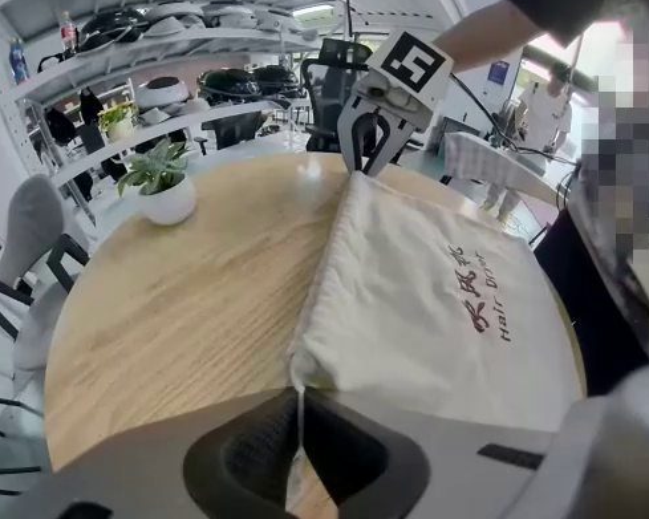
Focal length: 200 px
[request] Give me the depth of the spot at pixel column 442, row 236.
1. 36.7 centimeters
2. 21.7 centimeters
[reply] 2
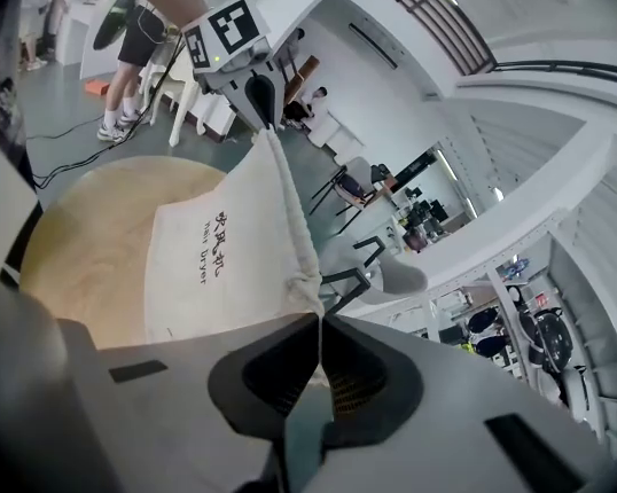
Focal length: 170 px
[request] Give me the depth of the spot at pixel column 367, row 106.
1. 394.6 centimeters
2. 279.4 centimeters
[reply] 2
